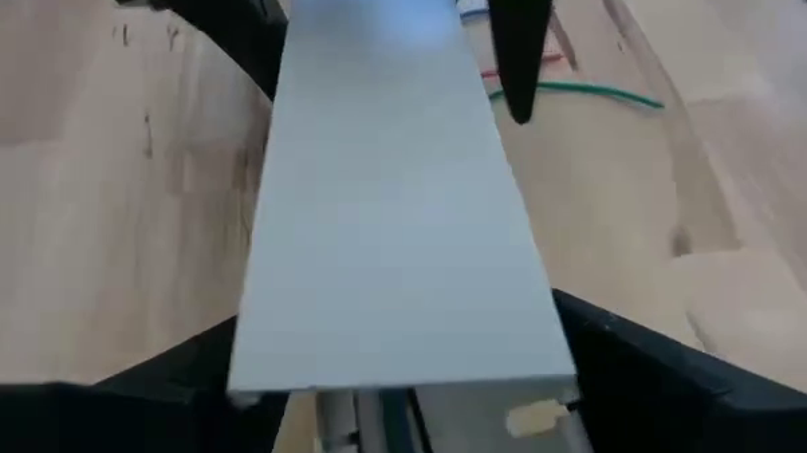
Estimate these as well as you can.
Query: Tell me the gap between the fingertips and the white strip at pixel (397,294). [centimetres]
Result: 4.2
